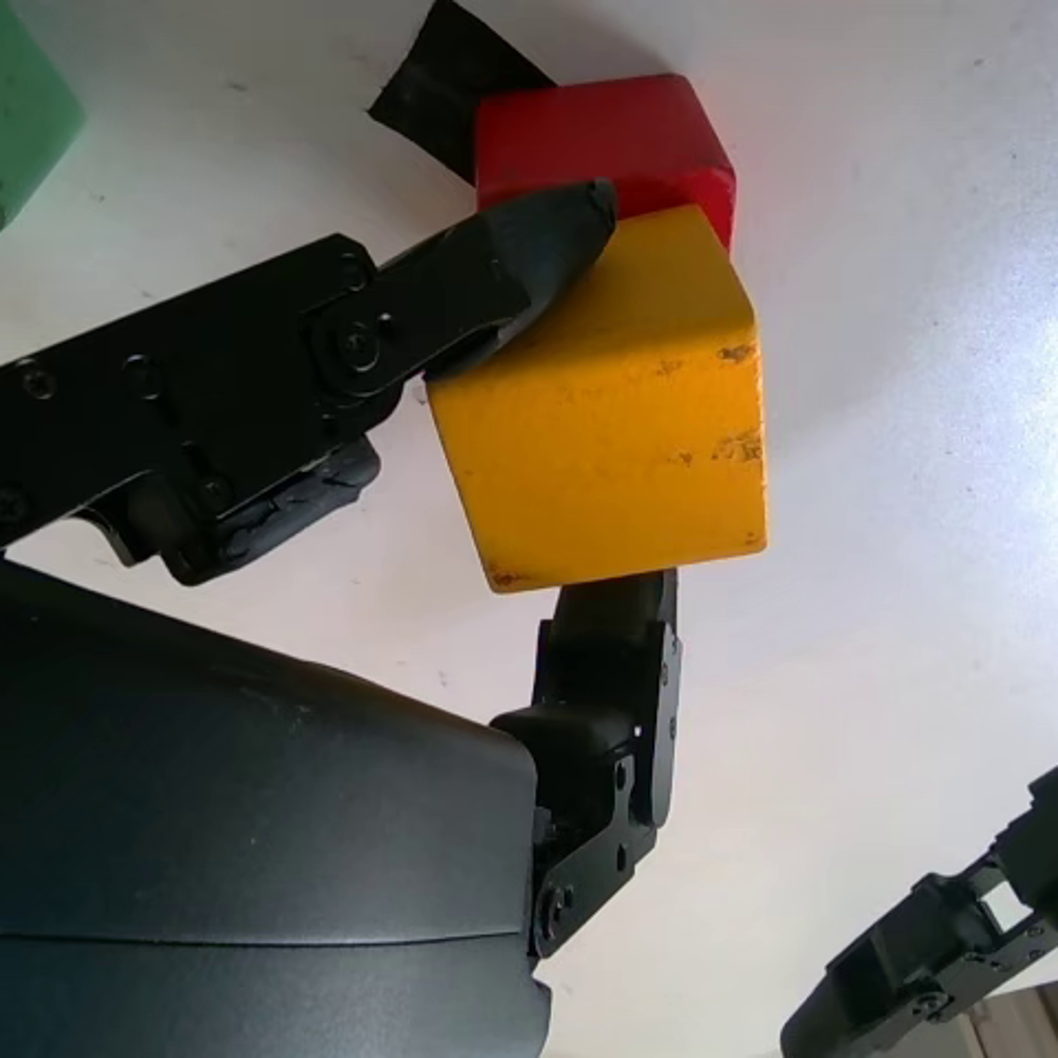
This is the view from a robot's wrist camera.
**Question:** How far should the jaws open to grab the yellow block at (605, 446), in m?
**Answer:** 0.042 meters

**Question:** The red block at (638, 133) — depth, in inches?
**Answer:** 6.4 inches

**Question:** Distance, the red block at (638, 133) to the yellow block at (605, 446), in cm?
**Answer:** 7.8 centimeters

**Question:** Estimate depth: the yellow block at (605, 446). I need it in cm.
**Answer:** 11.7 centimeters

